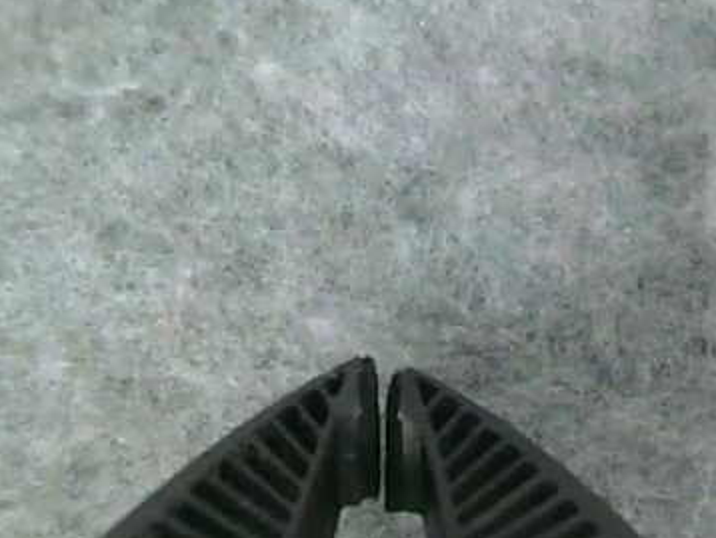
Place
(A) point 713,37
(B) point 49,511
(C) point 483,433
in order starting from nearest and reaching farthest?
1. (C) point 483,433
2. (B) point 49,511
3. (A) point 713,37

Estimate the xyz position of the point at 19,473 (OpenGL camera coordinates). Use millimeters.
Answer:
(-54, -32, -151)

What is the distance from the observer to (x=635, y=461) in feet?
0.53

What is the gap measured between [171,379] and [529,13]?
0.10 m

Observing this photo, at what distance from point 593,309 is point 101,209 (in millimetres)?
90

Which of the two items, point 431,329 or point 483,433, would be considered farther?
point 431,329

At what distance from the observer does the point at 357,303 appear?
16.2cm

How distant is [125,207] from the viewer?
0.524ft

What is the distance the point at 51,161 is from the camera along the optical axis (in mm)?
159

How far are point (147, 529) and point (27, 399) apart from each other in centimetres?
6.6

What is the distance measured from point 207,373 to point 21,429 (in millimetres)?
30

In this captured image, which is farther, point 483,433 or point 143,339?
point 143,339

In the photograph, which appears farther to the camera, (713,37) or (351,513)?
(713,37)

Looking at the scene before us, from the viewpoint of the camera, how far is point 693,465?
16.4cm

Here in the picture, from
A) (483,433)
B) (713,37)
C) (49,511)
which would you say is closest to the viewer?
(483,433)

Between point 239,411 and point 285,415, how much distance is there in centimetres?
3.6

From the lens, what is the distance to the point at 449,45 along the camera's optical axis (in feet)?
0.56

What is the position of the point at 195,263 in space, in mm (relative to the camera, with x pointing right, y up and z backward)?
(-28, 1, -160)

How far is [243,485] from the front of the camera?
109 millimetres

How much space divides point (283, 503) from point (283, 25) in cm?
9.6

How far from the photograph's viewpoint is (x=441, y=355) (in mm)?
162

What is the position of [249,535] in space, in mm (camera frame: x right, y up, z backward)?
(-12, -29, -100)

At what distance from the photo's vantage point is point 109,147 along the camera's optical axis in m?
0.16
